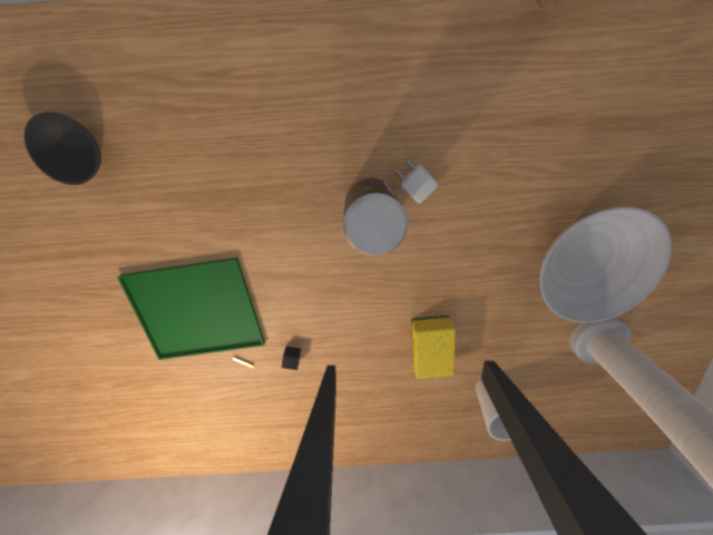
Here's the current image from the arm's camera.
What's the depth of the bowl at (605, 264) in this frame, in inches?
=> 20.3 in
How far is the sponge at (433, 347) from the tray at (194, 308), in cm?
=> 39.2 cm
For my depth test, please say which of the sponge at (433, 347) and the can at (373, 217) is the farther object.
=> The sponge
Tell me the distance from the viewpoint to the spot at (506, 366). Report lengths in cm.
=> 60.1 cm
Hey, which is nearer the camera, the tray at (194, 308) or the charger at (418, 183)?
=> The charger
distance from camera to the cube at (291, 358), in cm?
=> 55.1 cm
